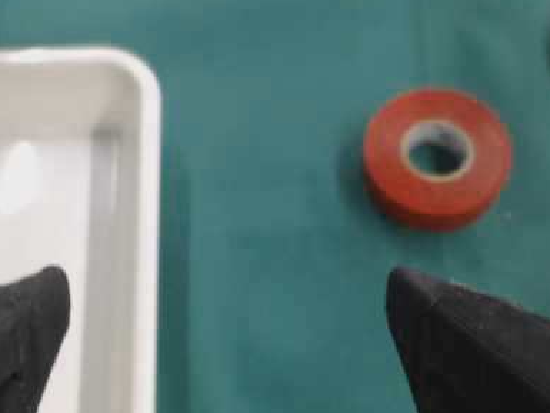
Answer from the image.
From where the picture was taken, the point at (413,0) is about 55.5 centimeters away.
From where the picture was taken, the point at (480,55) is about 53.8 centimeters away.
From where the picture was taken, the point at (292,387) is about 44.4 centimeters away.
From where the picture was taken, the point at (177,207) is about 49.0 centimeters away.
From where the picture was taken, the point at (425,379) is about 14.6 centimeters away.
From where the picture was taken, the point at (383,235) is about 48.4 centimeters away.
